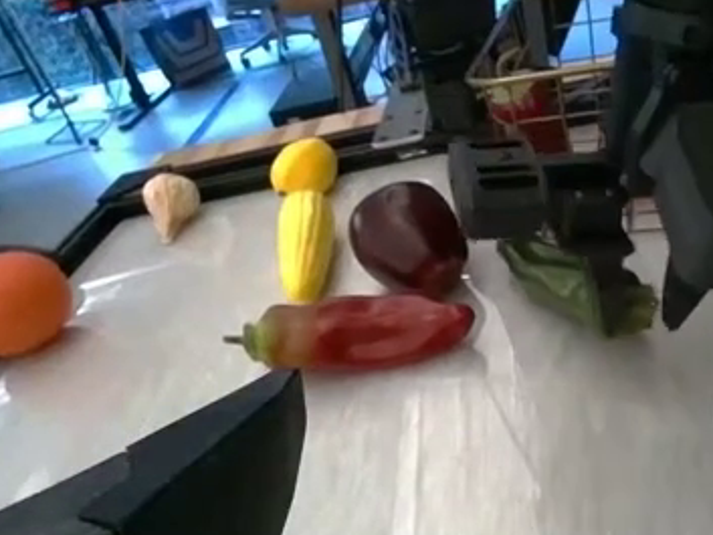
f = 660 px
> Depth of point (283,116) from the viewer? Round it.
about 220 cm
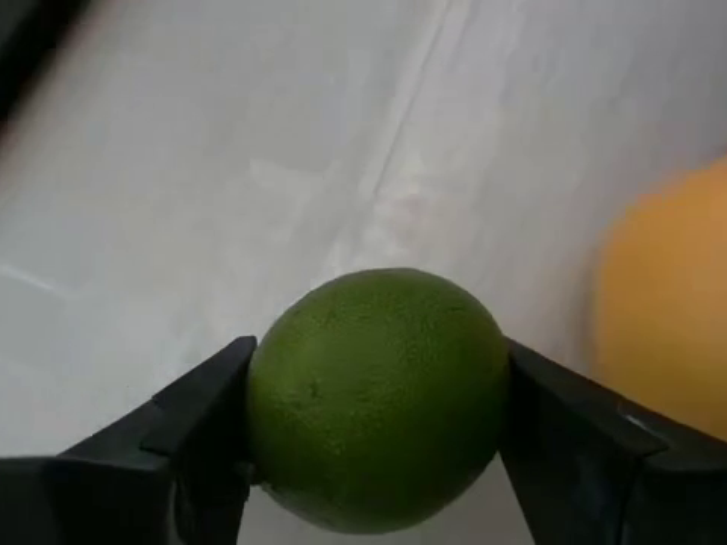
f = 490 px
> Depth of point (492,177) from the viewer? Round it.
about 16 cm
